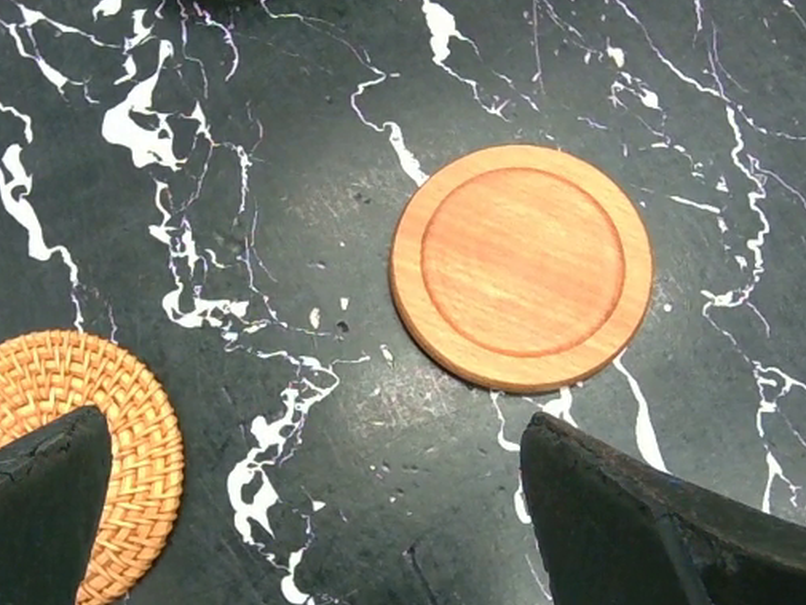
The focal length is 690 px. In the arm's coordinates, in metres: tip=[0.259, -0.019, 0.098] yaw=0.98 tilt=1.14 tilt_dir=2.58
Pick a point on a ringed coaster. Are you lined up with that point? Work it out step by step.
Ringed coaster: pixel (522, 248)
Going straight down, the gripper lands at: (332, 463)
Offset right in the image ≈ 0.067 m
Offset up in the image ≈ 0.073 m
Image right, in the arm's axes = (cos(yaw), sin(yaw)) = (cos(0.98), sin(0.98)) = (0.557, 0.830)
Image up, in the arm's axes = (-sin(yaw), cos(yaw)) = (-0.830, 0.557)
Move = offset right * image right + offset up * image up = 0.067 * (0.557, 0.830) + 0.073 * (-0.830, 0.557) = (-0.023, 0.096) m
New position = tip + move = (0.259, -0.019) + (-0.023, 0.096) = (0.236, 0.077) m
Distance to move = sqrt((-0.023)^2 + 0.096^2) = 0.099 m
Lined up (within 0.02 m)? 0.099 >= 0.02, so no
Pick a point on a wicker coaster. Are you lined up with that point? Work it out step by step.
Wicker coaster: pixel (51, 372)
Going straight down, the gripper lands at: (332, 463)
Offset right in the image ≈ -0.098 m
Offset up in the image ≈ 0.031 m
Image right, in the arm's axes = (cos(yaw), sin(yaw)) = (cos(0.98), sin(0.98)) = (0.557, 0.830)
Image up, in the arm's axes = (-sin(yaw), cos(yaw)) = (-0.830, 0.557)
Move = offset right * image right + offset up * image up = -0.098 * (0.557, 0.830) + 0.031 * (-0.830, 0.557) = (-0.080, -0.064) m
New position = tip + move = (0.259, -0.019) + (-0.080, -0.064) = (0.179, -0.083) m
Distance to move = sqrt((-0.080)^2 + (-0.064)^2) = 0.102 m
Lined up (within 0.02 m)? 0.102 >= 0.02, so no
